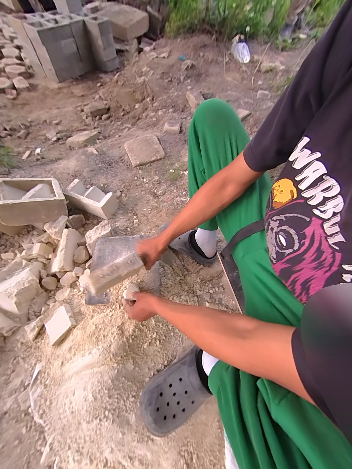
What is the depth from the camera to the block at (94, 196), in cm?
72.8
